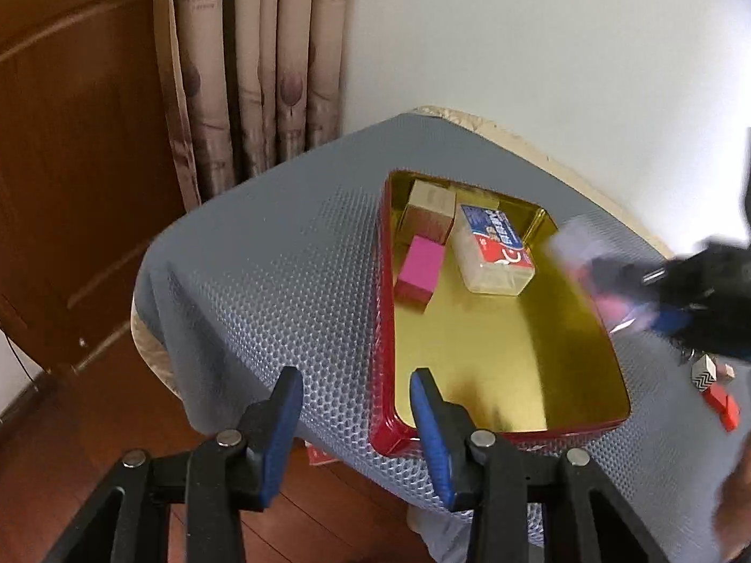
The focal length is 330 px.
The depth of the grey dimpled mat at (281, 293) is 0.27 metres.
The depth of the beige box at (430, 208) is 0.29 metres.
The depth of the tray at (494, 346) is 0.25 metres.
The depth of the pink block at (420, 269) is 0.27 metres.
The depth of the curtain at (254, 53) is 0.53 metres.
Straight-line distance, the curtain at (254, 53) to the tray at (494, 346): 0.68 metres.
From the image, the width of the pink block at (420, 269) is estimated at 0.03 metres.
